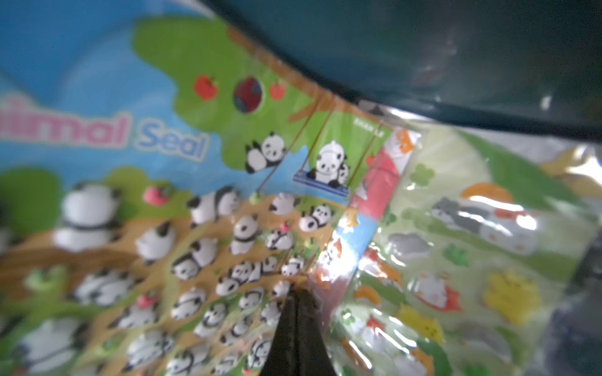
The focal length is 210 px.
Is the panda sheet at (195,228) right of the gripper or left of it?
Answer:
Relative to the end effector, the panda sheet at (195,228) falls on the left.
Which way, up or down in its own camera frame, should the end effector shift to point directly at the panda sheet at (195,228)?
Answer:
For pointing at the panda sheet at (195,228), the required shift in the wrist image is up.
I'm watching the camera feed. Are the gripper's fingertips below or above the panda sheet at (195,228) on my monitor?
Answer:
The gripper's fingertips appear below the panda sheet at (195,228) in the image.
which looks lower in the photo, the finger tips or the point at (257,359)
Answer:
In the photo, the point at (257,359) appears lower than the finger tips.
